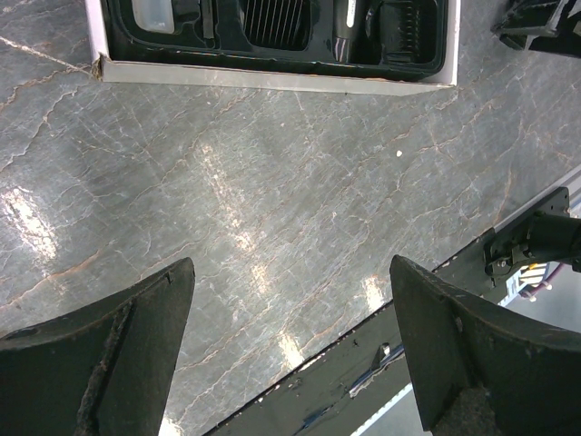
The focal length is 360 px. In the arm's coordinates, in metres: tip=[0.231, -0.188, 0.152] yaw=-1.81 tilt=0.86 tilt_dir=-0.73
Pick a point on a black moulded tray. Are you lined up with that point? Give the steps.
Black moulded tray: at (231, 49)
Spot straight below the gripper: (204, 220)
Offset right in the picture ≈ 0.005 m
Offset up in the picture ≈ 0.110 m
Picture right, in the arm's axes = (cos(yaw), sin(yaw)) = (cos(-1.81), sin(-1.81)) = (-0.237, -0.972)
Picture up, in the arm's axes = (-sin(yaw), cos(yaw)) = (0.972, -0.237)
Move = offset right · picture right + offset up · picture up = 0.005 · (-0.237, -0.972) + 0.110 · (0.972, -0.237) = (0.106, -0.031) m
New position = tip + move = (0.231, -0.188) + (0.106, -0.031) = (0.337, -0.219) m
Length of the move = √(0.106² + (-0.031)²) = 0.110 m
Lined up (within 0.02 m)? 0.110 ≥ 0.02, so no
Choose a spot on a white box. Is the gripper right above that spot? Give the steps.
White box: at (110, 70)
Spot straight below the gripper: (204, 220)
Offset right in the picture ≈ -0.060 m
Offset up in the picture ≈ 0.097 m
Picture right, in the arm's axes = (cos(yaw), sin(yaw)) = (cos(-1.81), sin(-1.81)) = (-0.237, -0.972)
Picture up, in the arm's axes = (-sin(yaw), cos(yaw)) = (0.972, -0.237)
Move = offset right · picture right + offset up · picture up = -0.060 · (-0.237, -0.972) + 0.097 · (0.972, -0.237) = (0.109, 0.035) m
New position = tip + move = (0.231, -0.188) + (0.109, 0.035) = (0.340, -0.153) m
Length of the move = √(0.109² + 0.035²) = 0.114 m
Lined up (within 0.02 m)? 0.114 ≥ 0.02, so no
